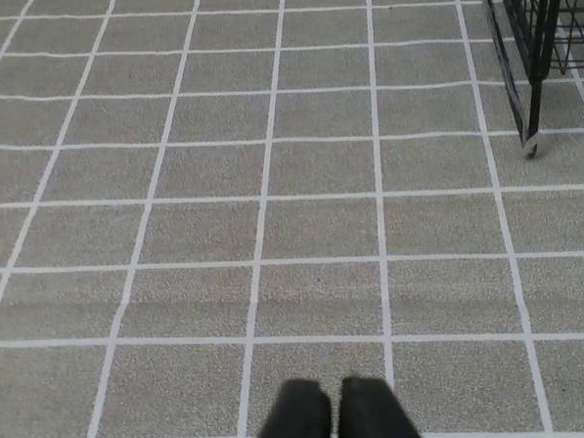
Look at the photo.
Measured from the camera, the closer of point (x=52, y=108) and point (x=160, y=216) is point (x=160, y=216).
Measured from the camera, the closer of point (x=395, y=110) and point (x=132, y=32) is point (x=395, y=110).
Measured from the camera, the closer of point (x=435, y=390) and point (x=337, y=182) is point (x=435, y=390).
